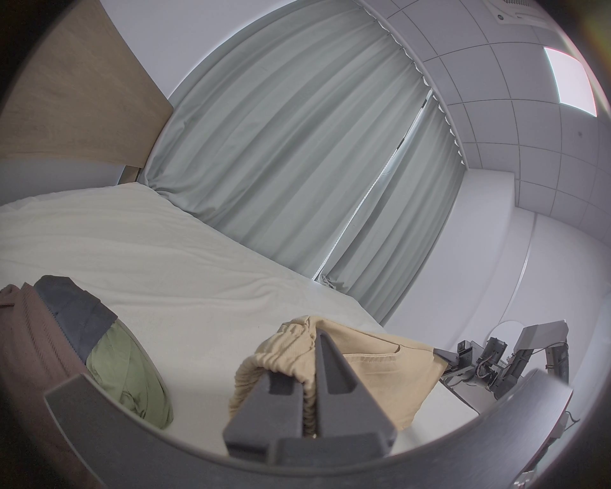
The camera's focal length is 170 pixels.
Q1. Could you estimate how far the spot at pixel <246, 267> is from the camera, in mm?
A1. about 738 mm

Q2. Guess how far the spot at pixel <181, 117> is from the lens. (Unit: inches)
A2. about 25.5 in

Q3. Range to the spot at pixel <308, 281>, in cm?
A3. about 120.0 cm

